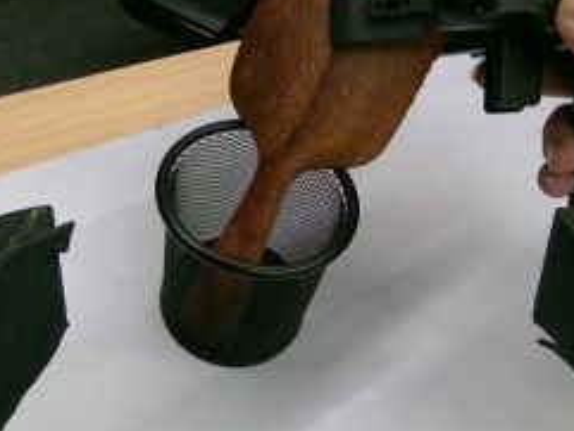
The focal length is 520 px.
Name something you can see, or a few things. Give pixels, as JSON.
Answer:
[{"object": "mesh cup", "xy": [258, 258]}]

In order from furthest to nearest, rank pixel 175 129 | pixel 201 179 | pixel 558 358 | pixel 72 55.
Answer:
pixel 72 55, pixel 175 129, pixel 558 358, pixel 201 179

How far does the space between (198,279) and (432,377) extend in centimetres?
15.5

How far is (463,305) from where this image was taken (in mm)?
331

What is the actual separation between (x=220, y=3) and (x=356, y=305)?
73.9 cm

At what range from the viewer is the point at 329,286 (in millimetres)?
319

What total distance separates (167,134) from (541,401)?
0.296m

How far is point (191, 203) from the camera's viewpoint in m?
0.264

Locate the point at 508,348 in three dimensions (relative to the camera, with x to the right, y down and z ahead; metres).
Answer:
(0.135, 0.081, 0.318)

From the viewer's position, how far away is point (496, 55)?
19.7 centimetres

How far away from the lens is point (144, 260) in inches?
11.96

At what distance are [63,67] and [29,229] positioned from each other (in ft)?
4.789

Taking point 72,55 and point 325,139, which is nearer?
point 325,139

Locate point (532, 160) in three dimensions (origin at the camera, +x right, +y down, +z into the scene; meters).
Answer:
(0.205, -0.046, 0.442)

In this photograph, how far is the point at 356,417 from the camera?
270 mm

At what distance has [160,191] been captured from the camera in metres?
0.214

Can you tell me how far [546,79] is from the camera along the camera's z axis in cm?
23.3

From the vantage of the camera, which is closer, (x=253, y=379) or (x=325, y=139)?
(x=325, y=139)
